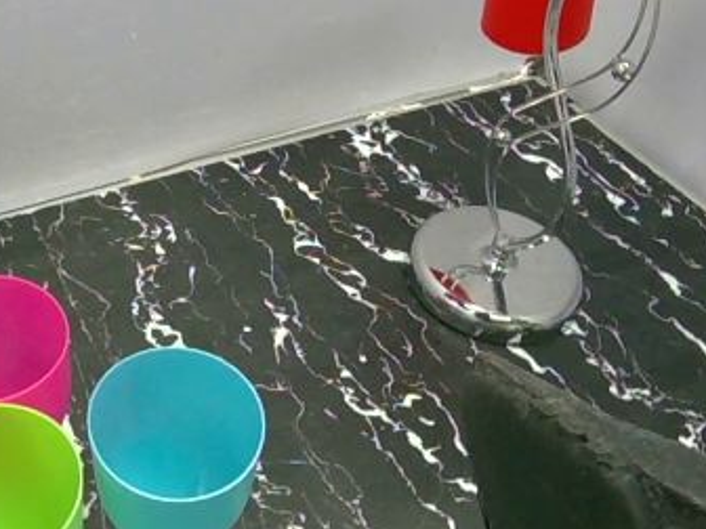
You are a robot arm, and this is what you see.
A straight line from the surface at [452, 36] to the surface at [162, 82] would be 339 mm long.
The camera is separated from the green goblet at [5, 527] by 374 mm.
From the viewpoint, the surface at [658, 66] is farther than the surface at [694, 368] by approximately 217 mm.
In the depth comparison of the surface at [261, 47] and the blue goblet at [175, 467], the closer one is the blue goblet at [175, 467].
